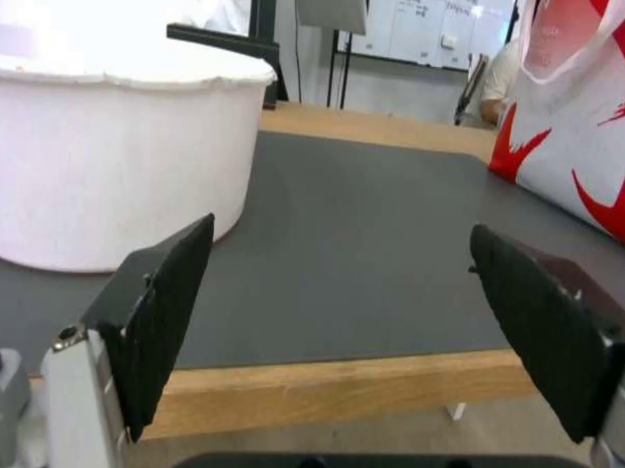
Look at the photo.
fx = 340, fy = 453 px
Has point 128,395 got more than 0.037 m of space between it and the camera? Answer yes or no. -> Yes
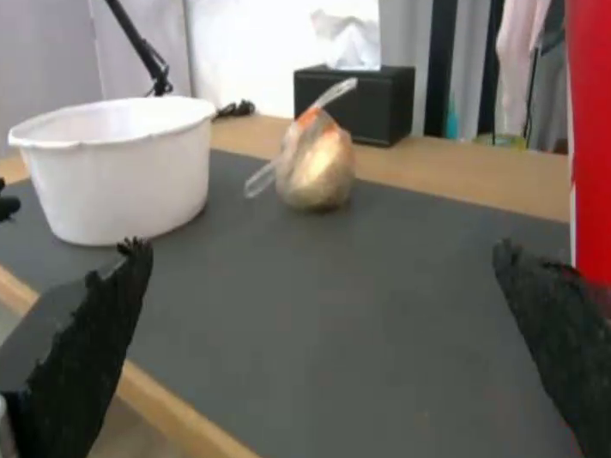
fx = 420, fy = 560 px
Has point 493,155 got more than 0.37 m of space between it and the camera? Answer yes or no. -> Yes
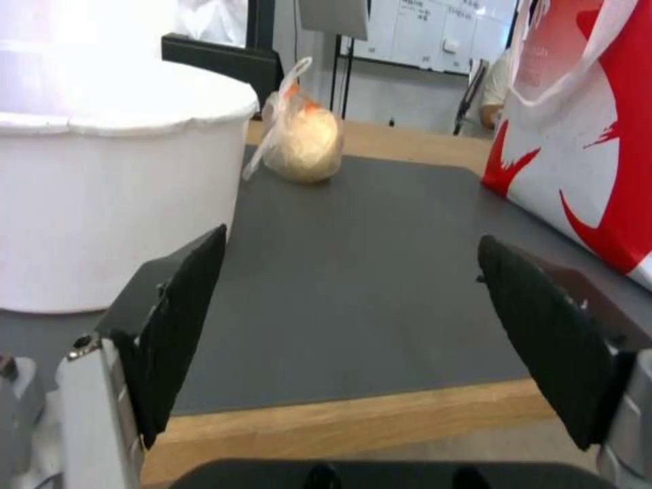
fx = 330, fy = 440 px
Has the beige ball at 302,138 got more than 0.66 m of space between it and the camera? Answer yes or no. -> No
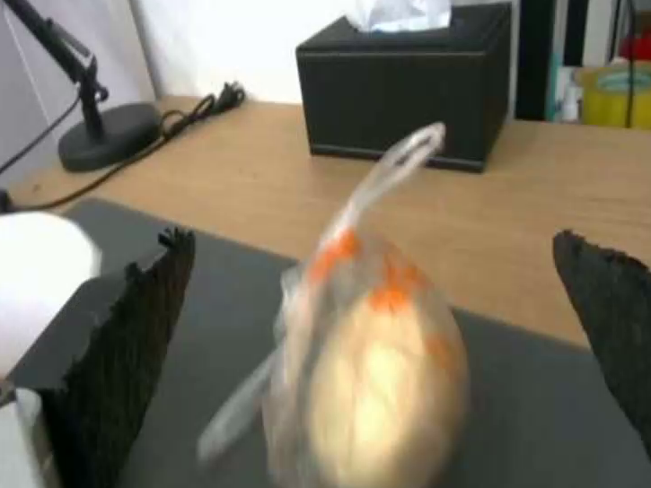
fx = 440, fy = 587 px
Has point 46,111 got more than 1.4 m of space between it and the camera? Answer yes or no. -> No
